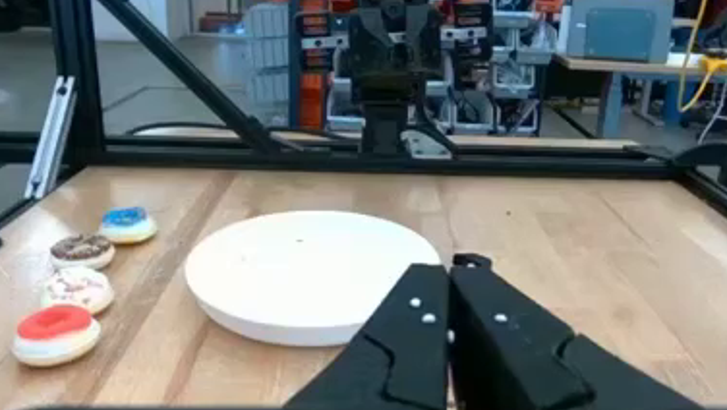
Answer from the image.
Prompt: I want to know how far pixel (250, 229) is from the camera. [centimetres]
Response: Around 56 centimetres.

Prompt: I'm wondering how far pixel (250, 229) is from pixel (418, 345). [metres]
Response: Around 0.50 metres.

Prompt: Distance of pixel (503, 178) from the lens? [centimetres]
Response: Around 75 centimetres.

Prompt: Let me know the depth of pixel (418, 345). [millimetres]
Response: Around 73 millimetres.

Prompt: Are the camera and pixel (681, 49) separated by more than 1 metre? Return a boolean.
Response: True

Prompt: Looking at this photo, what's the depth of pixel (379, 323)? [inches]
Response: Around 3 inches.

